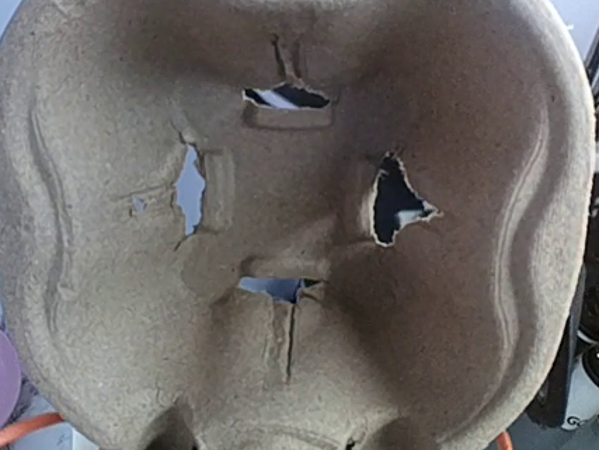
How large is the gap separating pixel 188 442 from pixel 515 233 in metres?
0.070

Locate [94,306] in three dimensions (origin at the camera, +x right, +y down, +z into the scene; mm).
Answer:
(-38, 15, 83)

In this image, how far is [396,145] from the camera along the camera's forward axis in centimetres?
9.9

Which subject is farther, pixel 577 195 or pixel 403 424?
pixel 403 424

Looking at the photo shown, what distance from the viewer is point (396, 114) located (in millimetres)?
95

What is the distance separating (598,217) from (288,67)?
0.312 feet

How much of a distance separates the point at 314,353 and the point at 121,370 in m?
0.040

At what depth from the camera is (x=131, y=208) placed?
0.088 meters

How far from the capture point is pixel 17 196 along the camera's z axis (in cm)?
6.7

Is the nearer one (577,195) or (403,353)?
(577,195)

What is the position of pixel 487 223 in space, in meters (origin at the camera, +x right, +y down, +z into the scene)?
(0.032, 0.000, 0.077)

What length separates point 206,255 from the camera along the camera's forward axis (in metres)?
0.109

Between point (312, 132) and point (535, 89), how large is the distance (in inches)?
1.96

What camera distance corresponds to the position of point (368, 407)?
90 mm

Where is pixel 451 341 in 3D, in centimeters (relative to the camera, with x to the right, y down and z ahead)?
(2.9, 2.2, 8.7)

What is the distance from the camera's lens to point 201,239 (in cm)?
10.8

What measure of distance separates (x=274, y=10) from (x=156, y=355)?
0.070 m

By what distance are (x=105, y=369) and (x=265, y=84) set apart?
0.064 m

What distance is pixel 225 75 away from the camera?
8.9cm

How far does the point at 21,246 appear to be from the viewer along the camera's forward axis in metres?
0.069

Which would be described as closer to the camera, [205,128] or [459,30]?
[459,30]
